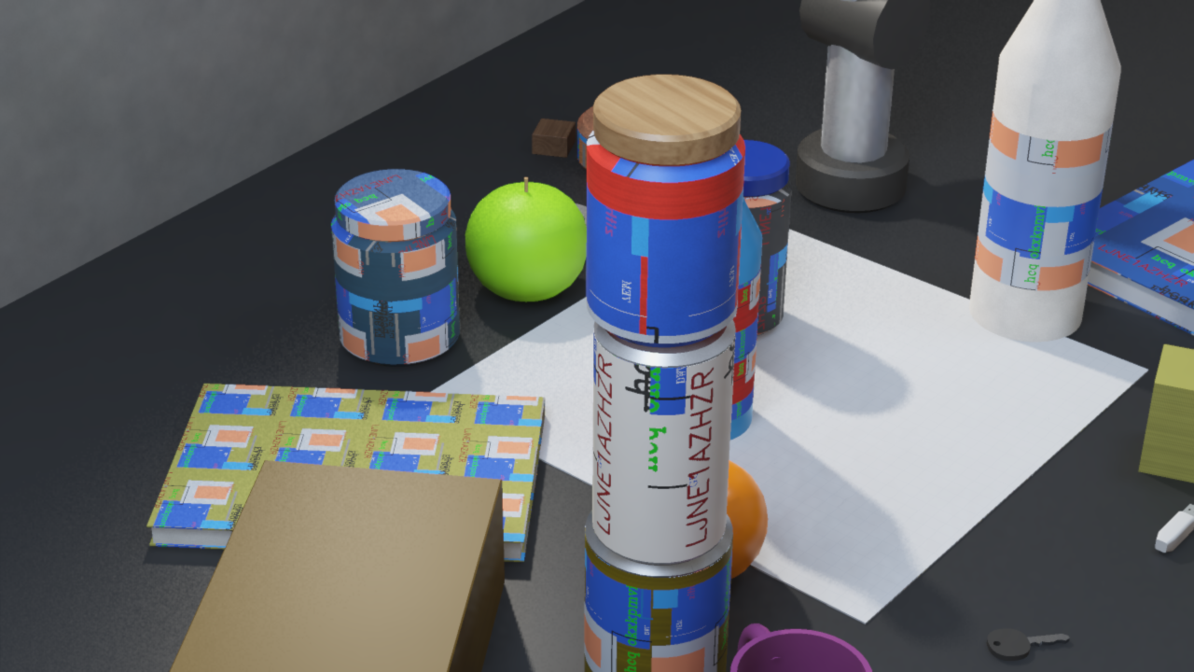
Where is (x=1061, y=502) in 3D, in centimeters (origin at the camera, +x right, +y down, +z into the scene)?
(27.6, 9.9, 121.8)

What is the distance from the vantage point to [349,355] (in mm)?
1349

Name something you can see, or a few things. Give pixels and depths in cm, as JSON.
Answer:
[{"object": "jar", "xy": [395, 267], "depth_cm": 129.1}, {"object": "block", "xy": [553, 137], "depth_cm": 158.3}]

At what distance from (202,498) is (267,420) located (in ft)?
0.277

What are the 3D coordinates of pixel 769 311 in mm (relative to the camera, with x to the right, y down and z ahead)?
(114, -16, 1356)

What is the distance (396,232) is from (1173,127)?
2.290ft

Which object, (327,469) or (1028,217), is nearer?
(327,469)

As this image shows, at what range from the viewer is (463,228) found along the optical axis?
1.495m

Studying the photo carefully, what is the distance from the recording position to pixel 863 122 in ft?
4.898

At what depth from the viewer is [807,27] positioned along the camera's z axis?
1.480 metres

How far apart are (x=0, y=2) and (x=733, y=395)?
0.533m

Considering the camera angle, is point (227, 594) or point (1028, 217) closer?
point (227, 594)

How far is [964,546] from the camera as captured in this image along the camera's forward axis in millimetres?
1182

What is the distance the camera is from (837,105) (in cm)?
149.3

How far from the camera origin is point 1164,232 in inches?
57.29

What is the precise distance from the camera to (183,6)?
4.738 feet

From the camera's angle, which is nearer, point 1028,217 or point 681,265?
point 681,265

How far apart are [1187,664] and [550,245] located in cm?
49.7
